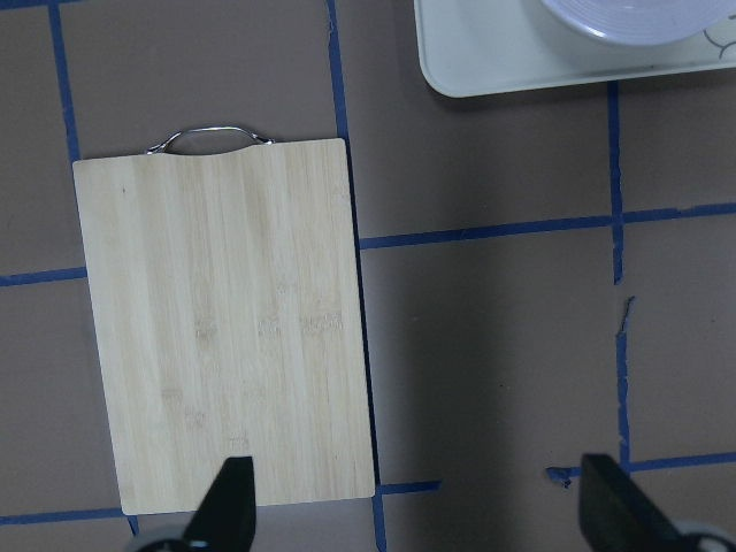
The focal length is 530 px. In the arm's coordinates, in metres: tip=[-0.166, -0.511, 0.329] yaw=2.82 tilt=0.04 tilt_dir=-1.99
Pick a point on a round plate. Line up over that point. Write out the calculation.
Round plate: at (622, 22)
Spot straight below the gripper: (386, 312)
Gap right in the image ≈ 0.201 m
Gap up in the image ≈ 0.244 m
Image right, in the arm's axes = (cos(yaw), sin(yaw)) = (cos(2.82), sin(2.82)) = (-0.949, 0.316)
Image up, in the arm's axes = (-sin(yaw), cos(yaw)) = (-0.316, -0.949)
Move = gap right * image right + gap up * image up = 0.201 * (-0.949, 0.316) + 0.244 * (-0.316, -0.949) = (-0.268, -0.168) m
Target = tip + move = (-0.166, -0.511) + (-0.268, -0.168) = (-0.434, -0.679) m
Distance to move = sqrt((-0.268)^2 + (-0.168)^2) = 0.316 m
Lined up to begin with (within 0.02 m)? 0.316 >= 0.02, so no
